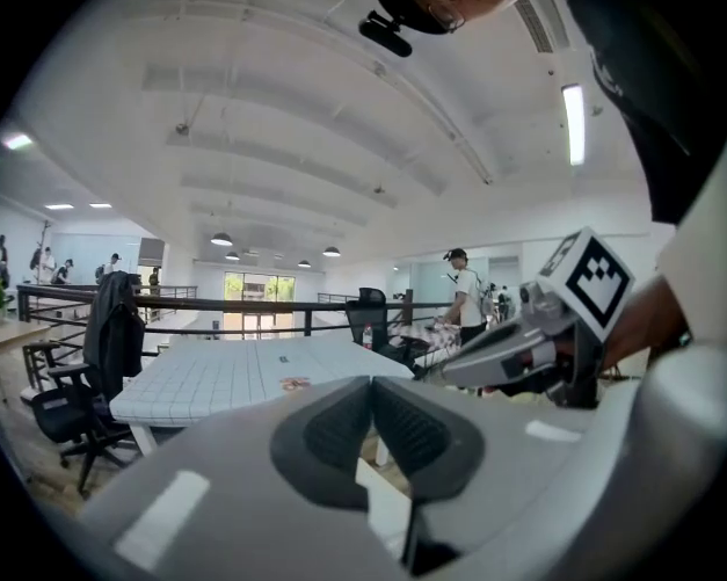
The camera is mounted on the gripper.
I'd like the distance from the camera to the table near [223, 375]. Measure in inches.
22.5 inches

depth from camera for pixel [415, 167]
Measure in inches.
112.1 inches

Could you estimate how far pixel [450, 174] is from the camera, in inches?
112.3 inches

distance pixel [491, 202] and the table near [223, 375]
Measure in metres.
4.228 metres

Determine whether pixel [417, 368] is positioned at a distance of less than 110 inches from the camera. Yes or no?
yes

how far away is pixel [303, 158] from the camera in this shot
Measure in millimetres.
2712 millimetres

